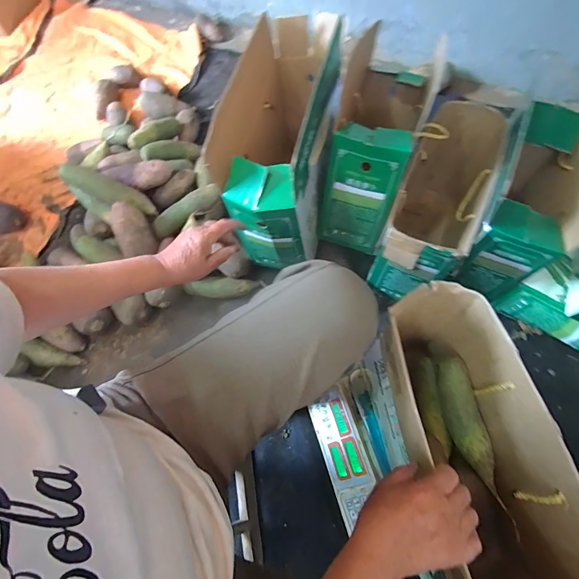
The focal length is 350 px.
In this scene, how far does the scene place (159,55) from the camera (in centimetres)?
123.2

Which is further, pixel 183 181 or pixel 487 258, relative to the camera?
pixel 183 181

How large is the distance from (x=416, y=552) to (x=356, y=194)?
56.5 centimetres

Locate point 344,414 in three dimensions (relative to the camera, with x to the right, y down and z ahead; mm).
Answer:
(107, 243, 672)

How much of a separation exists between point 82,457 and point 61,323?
21.8 cm

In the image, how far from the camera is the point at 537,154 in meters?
0.78

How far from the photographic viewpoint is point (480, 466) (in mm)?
499

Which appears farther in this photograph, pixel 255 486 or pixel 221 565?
pixel 255 486

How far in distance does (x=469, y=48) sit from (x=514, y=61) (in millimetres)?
129

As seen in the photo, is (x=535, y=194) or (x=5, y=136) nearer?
(x=535, y=194)

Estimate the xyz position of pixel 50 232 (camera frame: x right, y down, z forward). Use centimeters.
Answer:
(-65.8, -15.6, 95.5)

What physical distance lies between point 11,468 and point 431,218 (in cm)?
93.6

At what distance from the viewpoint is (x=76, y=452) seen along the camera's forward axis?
0.23 m

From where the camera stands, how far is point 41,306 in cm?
37.0

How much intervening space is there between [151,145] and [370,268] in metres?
0.64

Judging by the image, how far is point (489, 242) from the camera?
0.62 metres

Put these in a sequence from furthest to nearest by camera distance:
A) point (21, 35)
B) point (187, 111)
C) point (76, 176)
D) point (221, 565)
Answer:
point (21, 35) > point (187, 111) > point (76, 176) > point (221, 565)

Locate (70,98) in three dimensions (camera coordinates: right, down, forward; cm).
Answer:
(-71.8, -62.5, 113.4)

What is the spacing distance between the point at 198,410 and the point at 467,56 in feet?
3.92

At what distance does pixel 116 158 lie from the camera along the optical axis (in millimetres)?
889

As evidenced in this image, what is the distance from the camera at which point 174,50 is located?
1.24 m

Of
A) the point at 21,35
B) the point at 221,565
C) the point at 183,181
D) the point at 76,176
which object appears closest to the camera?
the point at 221,565

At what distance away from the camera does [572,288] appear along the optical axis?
2.290 feet
